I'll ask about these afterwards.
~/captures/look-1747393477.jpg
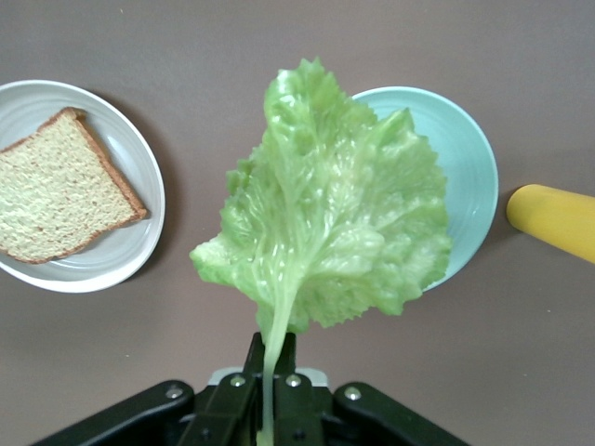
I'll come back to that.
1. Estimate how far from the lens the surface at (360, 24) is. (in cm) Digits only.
31.9
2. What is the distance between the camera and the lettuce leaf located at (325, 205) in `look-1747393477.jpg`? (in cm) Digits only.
14.1
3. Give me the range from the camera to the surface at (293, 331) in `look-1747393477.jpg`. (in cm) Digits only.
15.2
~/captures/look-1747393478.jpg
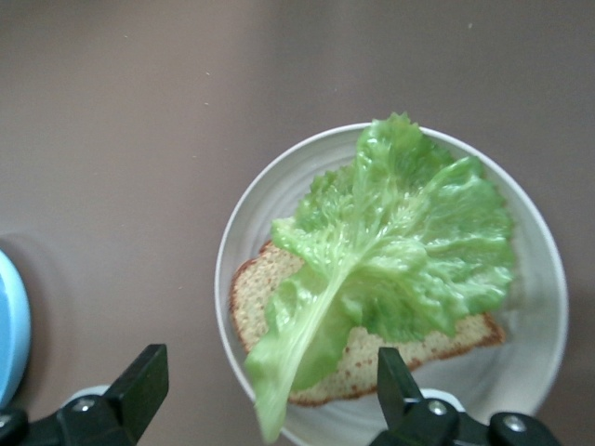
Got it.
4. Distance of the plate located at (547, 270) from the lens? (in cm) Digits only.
17.6
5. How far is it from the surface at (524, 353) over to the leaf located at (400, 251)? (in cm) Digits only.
8.4
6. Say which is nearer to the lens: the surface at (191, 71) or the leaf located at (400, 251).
leaf located at (400, 251)
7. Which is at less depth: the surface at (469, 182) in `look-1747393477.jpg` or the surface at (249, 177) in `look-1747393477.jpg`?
surface at (249, 177) in `look-1747393477.jpg`
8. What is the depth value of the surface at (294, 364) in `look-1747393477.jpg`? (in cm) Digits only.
13.5
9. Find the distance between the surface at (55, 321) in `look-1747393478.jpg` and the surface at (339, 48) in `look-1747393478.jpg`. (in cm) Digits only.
35.3
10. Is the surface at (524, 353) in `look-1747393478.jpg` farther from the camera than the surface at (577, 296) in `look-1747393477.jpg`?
Nope.
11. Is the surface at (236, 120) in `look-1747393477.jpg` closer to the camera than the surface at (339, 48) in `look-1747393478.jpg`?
Nope.
